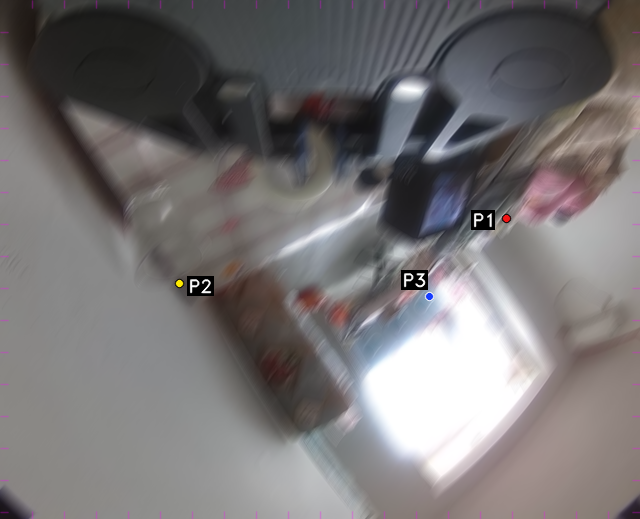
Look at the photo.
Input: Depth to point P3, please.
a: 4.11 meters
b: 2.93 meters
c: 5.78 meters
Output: a: 4.11 meters
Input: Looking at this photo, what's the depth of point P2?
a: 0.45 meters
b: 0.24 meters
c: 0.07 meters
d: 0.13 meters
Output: a: 0.45 meters
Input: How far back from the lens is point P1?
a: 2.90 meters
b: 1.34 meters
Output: b: 1.34 meters
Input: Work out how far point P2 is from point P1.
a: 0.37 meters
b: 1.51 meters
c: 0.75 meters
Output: b: 1.51 meters
